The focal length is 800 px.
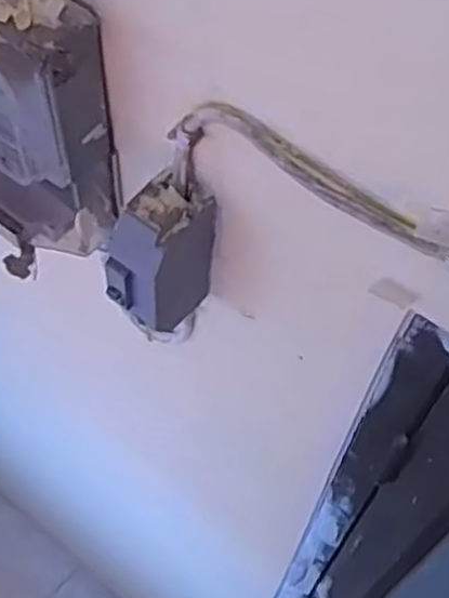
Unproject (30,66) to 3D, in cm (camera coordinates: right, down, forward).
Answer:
(-11.2, -13.4, 46.9)

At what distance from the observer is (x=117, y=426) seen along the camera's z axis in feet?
8.602

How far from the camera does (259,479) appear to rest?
2.614 m

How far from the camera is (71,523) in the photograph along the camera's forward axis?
2.529 meters

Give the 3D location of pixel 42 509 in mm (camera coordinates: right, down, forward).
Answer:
(-585, 680, 2535)

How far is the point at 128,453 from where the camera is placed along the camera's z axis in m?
2.614

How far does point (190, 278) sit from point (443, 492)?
0.240 meters

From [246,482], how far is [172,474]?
9.70 inches

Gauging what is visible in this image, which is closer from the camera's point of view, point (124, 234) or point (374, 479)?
point (124, 234)

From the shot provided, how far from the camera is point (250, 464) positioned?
8.601 ft

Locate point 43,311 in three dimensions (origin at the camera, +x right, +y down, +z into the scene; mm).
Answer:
(-568, 43, 2511)

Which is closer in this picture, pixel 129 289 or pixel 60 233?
pixel 129 289

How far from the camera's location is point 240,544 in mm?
2556

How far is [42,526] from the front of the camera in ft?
8.291

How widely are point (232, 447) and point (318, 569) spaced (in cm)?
170.4

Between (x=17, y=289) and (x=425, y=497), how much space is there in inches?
79.14

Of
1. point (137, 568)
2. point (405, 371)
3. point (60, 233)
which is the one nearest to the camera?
point (405, 371)

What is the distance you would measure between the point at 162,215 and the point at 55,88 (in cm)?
10.1

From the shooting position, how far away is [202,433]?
2656mm

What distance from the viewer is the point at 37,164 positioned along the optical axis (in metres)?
0.537

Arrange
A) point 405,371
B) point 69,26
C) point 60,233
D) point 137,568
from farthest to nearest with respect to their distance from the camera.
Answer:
point 137,568
point 60,233
point 405,371
point 69,26

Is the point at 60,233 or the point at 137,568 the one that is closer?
the point at 60,233

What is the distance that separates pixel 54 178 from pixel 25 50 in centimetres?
10.5
